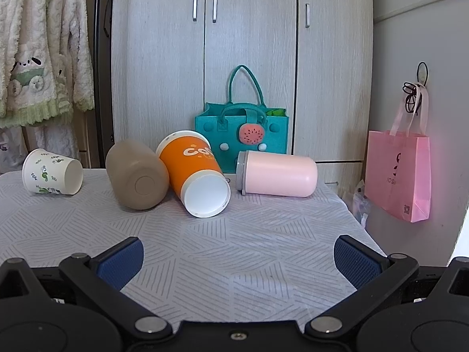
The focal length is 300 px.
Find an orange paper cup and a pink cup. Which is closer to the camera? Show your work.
Orange paper cup: at (197, 180), depth ≈ 33.8 cm
Pink cup: at (261, 173), depth ≈ 40.8 cm
Depths: 33.8 < 40.8
Answer: orange paper cup
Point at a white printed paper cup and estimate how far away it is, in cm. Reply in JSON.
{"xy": [46, 173], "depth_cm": 35.9}
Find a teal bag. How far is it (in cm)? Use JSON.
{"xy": [234, 128], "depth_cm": 90.4}
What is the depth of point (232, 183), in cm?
46.7
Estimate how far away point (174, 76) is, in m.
1.019
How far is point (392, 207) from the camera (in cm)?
87.0
